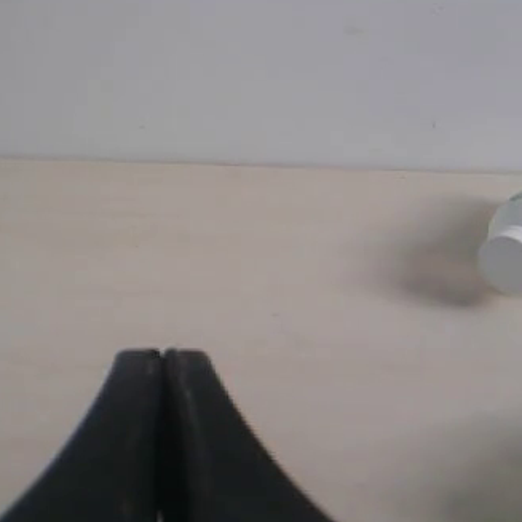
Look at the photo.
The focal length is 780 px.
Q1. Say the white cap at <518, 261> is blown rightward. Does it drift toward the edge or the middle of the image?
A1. the edge

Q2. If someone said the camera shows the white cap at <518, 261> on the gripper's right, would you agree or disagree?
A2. agree

